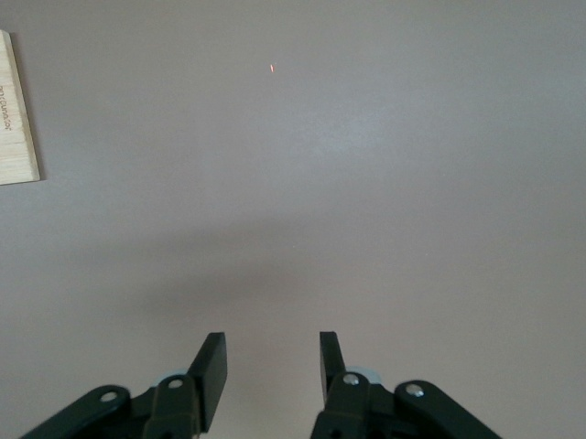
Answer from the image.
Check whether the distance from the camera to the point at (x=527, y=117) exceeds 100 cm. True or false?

false

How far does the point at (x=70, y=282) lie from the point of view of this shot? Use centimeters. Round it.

Maybe 62 cm.

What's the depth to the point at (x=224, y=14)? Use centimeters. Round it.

About 56 cm from the camera.

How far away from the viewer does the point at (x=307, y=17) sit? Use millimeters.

Roughly 561 mm.

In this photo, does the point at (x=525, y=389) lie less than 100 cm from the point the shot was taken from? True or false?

true

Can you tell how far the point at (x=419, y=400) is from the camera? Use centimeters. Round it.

Somewhere near 11 cm.

